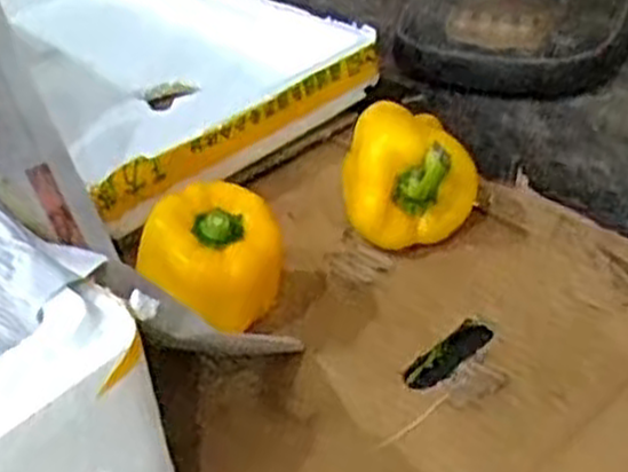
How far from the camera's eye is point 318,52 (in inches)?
28.99

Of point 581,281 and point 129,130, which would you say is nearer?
point 581,281

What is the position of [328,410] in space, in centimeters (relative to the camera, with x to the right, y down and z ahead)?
(0.8, 9.9, 51.3)

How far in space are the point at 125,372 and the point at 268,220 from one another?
20.9cm

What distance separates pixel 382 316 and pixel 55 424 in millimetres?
287

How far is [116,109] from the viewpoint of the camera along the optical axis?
0.740 meters

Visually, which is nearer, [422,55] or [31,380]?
[31,380]

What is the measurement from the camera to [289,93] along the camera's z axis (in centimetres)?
67.5

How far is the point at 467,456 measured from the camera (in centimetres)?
47.4

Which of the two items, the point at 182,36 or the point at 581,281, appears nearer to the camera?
the point at 581,281

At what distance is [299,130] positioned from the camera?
2.272 ft

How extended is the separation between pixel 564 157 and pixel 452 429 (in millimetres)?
271

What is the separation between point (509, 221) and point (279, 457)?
244 millimetres

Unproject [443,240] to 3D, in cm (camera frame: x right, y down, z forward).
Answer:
(8.6, 0.3, 61.0)

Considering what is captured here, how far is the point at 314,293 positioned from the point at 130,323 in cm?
25.4

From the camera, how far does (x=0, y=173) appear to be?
580 millimetres

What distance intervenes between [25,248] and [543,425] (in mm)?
289

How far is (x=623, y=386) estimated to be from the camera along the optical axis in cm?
50.6

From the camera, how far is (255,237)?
514mm

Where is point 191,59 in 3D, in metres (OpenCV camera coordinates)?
(-0.106, -0.153, 0.795)

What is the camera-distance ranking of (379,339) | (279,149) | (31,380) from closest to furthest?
(31,380), (379,339), (279,149)

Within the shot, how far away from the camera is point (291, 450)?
48.8 cm

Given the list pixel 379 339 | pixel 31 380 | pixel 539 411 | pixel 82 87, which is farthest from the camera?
pixel 82 87
